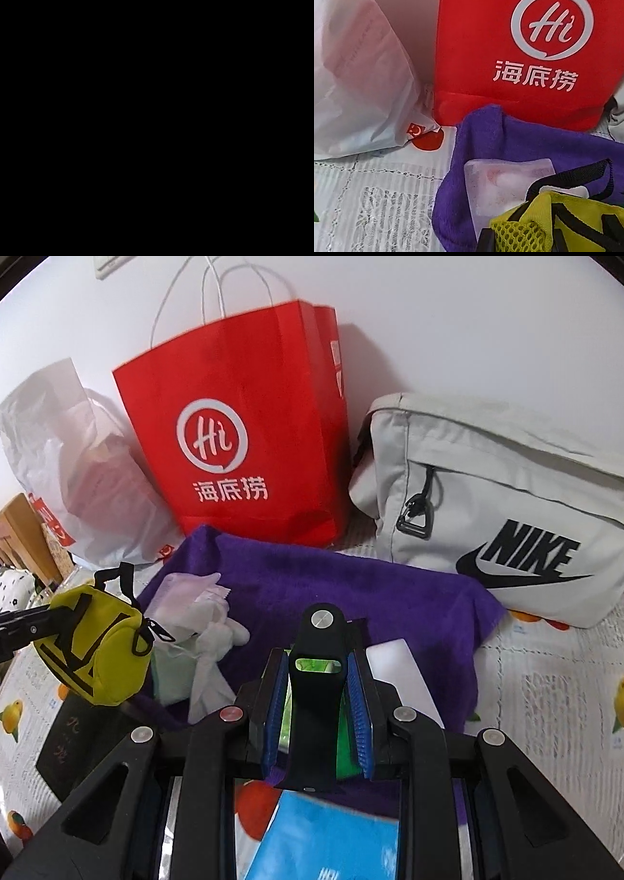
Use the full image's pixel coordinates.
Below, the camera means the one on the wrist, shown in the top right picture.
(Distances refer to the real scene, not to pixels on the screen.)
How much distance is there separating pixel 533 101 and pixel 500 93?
43 mm

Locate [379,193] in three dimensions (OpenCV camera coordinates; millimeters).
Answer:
(-95, 66, 250)

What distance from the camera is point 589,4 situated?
8.52 inches

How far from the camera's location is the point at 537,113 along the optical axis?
314 millimetres

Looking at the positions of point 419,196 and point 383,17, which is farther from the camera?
point 419,196

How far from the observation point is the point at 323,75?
0.173 meters

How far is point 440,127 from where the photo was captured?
0.333 meters

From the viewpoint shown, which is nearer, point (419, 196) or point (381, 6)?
point (419, 196)

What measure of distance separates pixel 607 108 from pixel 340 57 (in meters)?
0.368

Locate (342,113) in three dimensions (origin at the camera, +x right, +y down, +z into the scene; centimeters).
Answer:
(-11.7, -1.5, 21.6)

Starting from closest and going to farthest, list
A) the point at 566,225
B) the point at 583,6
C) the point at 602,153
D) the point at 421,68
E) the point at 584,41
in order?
the point at 566,225
the point at 583,6
the point at 584,41
the point at 602,153
the point at 421,68

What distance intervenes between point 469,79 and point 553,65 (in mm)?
94

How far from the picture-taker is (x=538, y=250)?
0.092 metres

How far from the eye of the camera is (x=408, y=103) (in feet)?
0.964

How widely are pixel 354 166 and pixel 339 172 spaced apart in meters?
0.019

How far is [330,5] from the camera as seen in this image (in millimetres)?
148

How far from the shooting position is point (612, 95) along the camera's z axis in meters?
0.320
